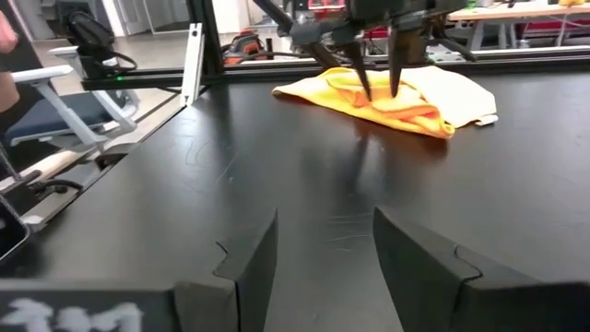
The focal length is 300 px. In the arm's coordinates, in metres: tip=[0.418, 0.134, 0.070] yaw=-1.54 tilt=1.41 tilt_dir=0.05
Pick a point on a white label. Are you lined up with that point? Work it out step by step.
White label: pixel (31, 316)
Going straight down, the gripper lands: below the picture
Gap right in the picture ≈ -0.039 m
Gap up in the picture ≈ -0.064 m (measured parallel to the ground, though from here the point appears above the landing spot)
Picture right, in the arm's axes = (cos(yaw), sin(yaw)) = (cos(-1.54), sin(-1.54)) = (0.031, -1.000)
Picture up, in the arm's axes = (-sin(yaw), cos(yaw)) = (1.000, 0.031)
Move = gap right * picture right + gap up * picture up = -0.039 * (0.031, -1.000) + (-0.064) * (1.000, 0.031) = (-0.065, 0.037) m
Target = tip + move = (0.418, 0.134) + (-0.065, 0.037) = (0.353, 0.171) m
Distance to move = sqrt((-0.065)^2 + 0.037^2) = 0.075 m
Lined up (within 0.02 m)? 0.075 >= 0.02, so no
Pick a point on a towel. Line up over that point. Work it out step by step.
Towel: pixel (430, 92)
Going straight down, the gripper lands: below the picture
Gap right in the picture ≈ 0.146 m
Gap up in the picture ≈ 0.271 m
Picture right, in the arm's axes = (cos(yaw), sin(yaw)) = (cos(-1.54), sin(-1.54)) = (0.031, -1.000)
Picture up, in the arm's axes = (-sin(yaw), cos(yaw)) = (1.000, 0.031)
Move = gap right * picture right + gap up * picture up = 0.146 * (0.031, -1.000) + 0.271 * (1.000, 0.031) = (0.276, -0.138) m
Target = tip + move = (0.418, 0.134) + (0.276, -0.138) = (0.694, -0.004) m
Distance to move = sqrt(0.276^2 + (-0.138)^2) = 0.309 m
Already lined up (within 0.02 m)? 0.309 >= 0.02, so no
